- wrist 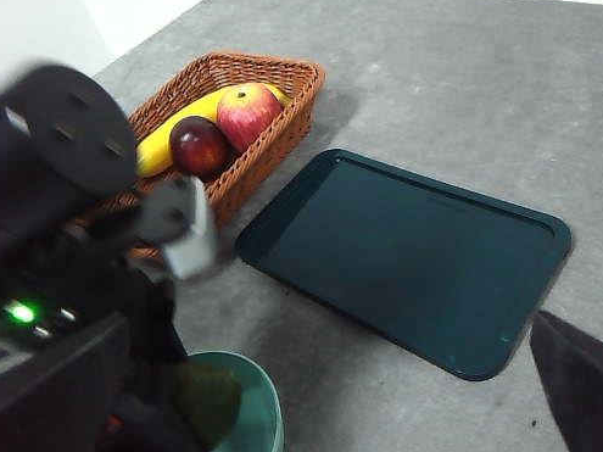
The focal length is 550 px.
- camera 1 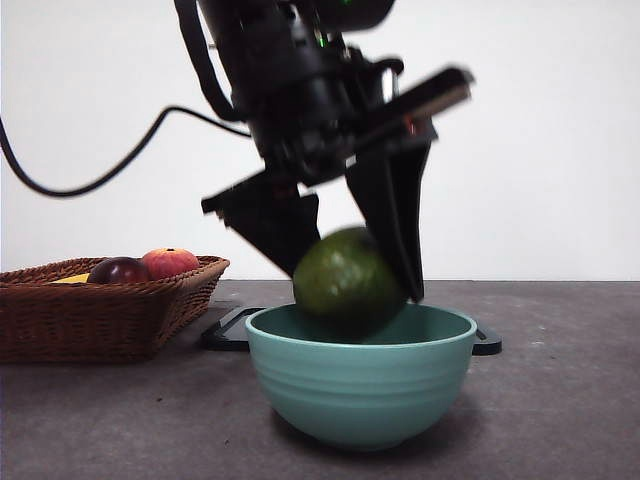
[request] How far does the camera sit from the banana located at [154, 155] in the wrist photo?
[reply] Along the camera's viewing axis, the banana located at [154, 155] in the wrist photo is 605 mm out.
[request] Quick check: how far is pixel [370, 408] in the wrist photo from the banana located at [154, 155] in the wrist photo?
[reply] As the crow flies, pixel [370, 408] in the wrist photo to the banana located at [154, 155] in the wrist photo is 361 mm.
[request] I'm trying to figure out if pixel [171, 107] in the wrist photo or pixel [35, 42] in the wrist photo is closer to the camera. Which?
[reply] Of the two, pixel [171, 107] in the wrist photo and pixel [35, 42] in the wrist photo, the one nearest the camera is pixel [171, 107] in the wrist photo.
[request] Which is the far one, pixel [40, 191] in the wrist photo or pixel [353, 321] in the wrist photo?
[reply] Depth comparison of pixel [40, 191] in the wrist photo and pixel [353, 321] in the wrist photo: the farther is pixel [353, 321] in the wrist photo.
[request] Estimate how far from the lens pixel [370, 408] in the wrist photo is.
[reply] The photo places pixel [370, 408] in the wrist photo at a depth of 397 mm.
